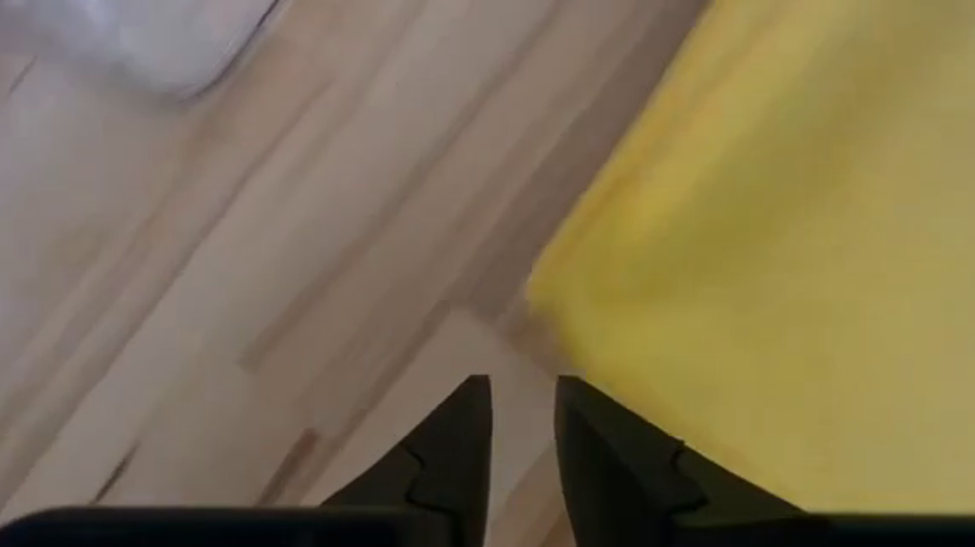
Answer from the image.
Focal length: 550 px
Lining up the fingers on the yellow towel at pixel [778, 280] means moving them 6.2 cm to the right and 1.7 cm up.
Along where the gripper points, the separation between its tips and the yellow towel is 3.2 cm.
